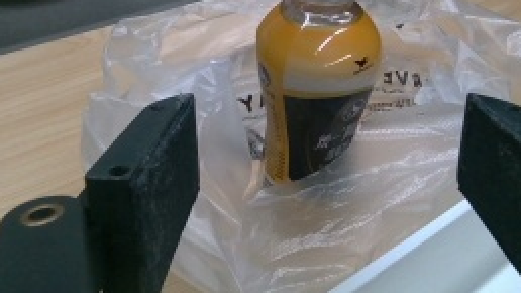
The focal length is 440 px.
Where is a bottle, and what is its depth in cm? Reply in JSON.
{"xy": [316, 33], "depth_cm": 18.2}
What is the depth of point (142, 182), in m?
0.069
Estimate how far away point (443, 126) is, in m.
0.192
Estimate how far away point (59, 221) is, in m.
0.063
